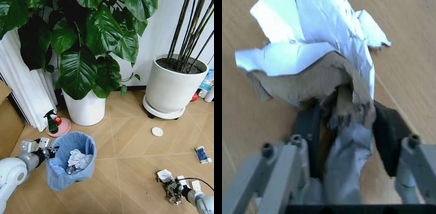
> Estimate the camera's range to the spot at (224, 125). Use inches.
About 5.2 in.
> The spot at (238, 42) and the spot at (268, 117): distance in inches?
Roughly 2.6 in.
> Taking depth into account, what's the distance between the spot at (224, 125) and the spot at (435, 120) in inches?
I'd say 7.5 in.
